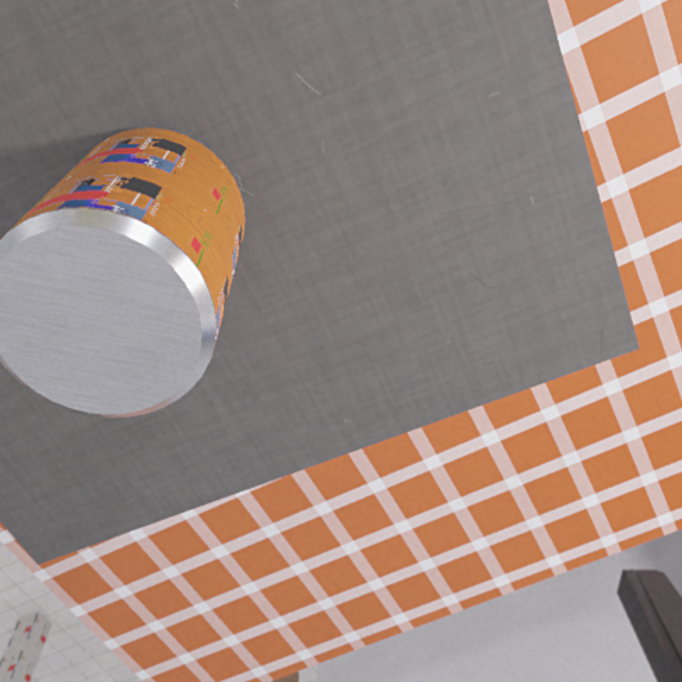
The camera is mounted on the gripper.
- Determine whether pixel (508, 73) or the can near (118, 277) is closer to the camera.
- The can near (118, 277)
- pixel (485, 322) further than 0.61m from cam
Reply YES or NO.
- NO
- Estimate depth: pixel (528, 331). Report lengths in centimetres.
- 36.6cm
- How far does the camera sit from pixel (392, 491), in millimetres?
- 412mm
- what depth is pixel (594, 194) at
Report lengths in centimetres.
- 33.5cm
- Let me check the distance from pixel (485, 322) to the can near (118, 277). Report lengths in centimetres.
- 19.1cm
